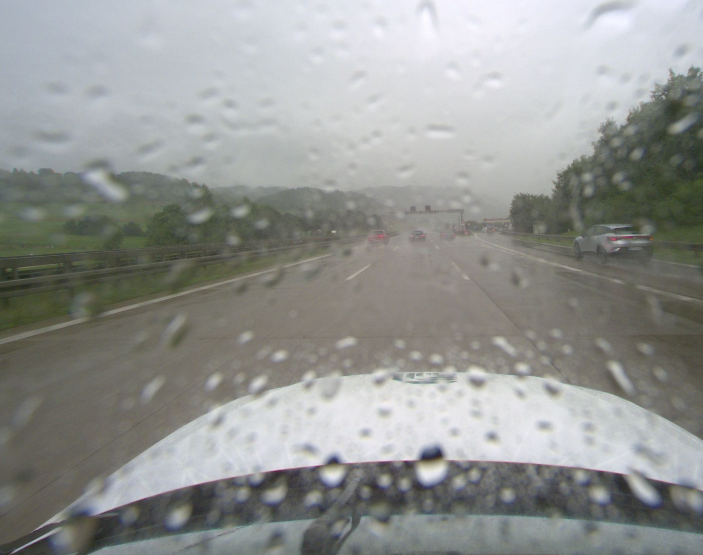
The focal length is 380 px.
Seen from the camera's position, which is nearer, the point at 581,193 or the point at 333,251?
the point at 333,251

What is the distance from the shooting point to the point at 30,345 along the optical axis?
23.0ft

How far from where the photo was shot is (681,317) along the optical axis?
5616 millimetres

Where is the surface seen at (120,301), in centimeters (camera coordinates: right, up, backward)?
(-529, -45, -1035)

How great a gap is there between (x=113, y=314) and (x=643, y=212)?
31.4m

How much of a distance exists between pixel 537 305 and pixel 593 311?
111 cm

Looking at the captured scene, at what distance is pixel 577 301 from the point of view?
7381 millimetres

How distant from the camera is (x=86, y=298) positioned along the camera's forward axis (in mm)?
9904

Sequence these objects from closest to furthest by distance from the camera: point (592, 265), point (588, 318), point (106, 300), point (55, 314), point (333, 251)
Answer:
point (588, 318) → point (55, 314) → point (106, 300) → point (592, 265) → point (333, 251)

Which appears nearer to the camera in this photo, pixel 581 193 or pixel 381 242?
pixel 381 242

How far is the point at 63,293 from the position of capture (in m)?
9.06

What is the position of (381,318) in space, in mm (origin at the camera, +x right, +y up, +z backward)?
(599, -700, -7009)

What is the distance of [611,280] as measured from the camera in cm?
982

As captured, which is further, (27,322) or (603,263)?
(603,263)

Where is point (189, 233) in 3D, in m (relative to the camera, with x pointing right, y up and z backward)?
(-30.90, 9.07, -82.10)

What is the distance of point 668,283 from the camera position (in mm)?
8794

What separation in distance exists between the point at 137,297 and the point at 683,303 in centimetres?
1234

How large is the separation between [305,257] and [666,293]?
1906 centimetres

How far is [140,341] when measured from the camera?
6.55m

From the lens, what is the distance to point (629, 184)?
1223 inches

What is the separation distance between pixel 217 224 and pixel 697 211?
262 ft

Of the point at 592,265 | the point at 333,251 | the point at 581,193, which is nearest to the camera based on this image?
the point at 592,265

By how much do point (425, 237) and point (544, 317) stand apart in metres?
31.8
